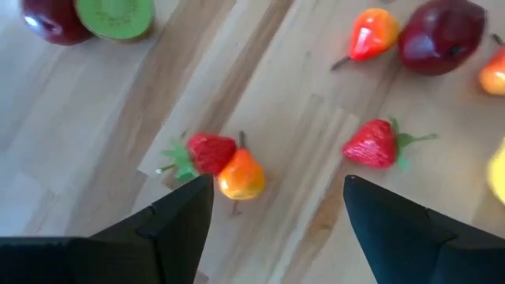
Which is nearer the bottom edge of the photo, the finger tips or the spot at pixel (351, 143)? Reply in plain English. The finger tips are nearer the bottom of the photo than the spot at pixel (351, 143).
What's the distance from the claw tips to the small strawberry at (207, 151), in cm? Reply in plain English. It measures 7.1 centimeters.
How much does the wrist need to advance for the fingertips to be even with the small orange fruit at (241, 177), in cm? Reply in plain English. That'd be 4.8 centimeters.
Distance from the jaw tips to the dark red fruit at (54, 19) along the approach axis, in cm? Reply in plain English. Approx. 10.4 centimeters.
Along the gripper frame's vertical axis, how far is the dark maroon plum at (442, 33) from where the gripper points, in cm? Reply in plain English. Jog 6.6 centimeters up.
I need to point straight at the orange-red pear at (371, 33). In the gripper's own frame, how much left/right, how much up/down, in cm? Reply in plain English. You'd move 7.1 centimeters right and 6.7 centimeters up.
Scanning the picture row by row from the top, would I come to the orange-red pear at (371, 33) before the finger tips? Yes.
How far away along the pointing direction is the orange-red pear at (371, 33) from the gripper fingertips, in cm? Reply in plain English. 9.5 centimeters more.
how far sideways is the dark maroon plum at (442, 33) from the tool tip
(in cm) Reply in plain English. About 10.3 centimeters right.
